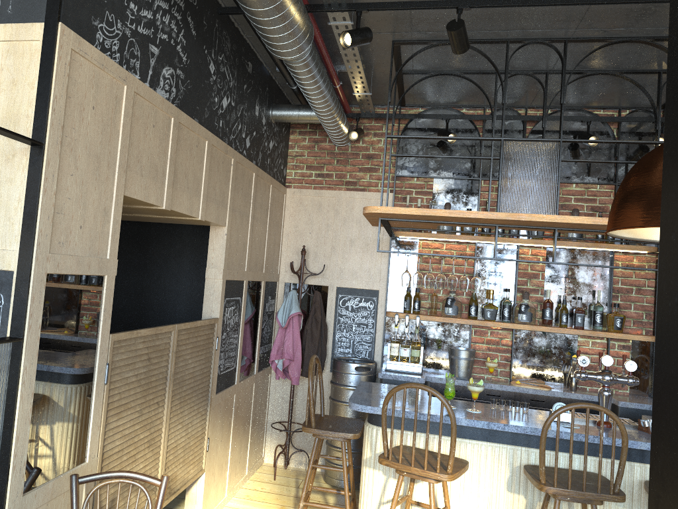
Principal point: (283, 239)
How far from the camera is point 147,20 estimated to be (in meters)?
2.68

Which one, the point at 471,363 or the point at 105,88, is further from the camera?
the point at 471,363

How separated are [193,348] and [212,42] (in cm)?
182

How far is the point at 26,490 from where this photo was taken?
6.70ft

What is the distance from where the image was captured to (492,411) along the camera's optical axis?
360cm

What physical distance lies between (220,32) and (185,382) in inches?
83.4

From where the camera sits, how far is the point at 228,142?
3859 mm

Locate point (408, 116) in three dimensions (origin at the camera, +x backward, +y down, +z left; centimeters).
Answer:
(-504, -106, -107)

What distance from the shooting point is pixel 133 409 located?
278 cm

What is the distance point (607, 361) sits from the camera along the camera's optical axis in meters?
3.46

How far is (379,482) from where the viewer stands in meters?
3.53

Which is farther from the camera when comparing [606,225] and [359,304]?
[359,304]

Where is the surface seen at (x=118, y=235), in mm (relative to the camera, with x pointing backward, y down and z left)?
(-2518, -16, 714)

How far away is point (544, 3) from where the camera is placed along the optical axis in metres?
2.89

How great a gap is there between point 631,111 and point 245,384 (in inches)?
152

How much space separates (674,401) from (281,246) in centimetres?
510

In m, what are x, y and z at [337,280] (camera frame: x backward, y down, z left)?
(-5.30, 0.37, -0.49)

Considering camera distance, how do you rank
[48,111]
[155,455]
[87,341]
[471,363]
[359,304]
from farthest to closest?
[359,304], [471,363], [155,455], [87,341], [48,111]

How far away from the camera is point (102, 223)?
2.41 meters

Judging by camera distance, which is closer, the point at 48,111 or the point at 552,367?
the point at 48,111

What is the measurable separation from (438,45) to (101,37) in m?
2.36

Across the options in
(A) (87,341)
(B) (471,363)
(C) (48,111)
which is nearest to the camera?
(C) (48,111)

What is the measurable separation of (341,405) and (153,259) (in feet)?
6.67
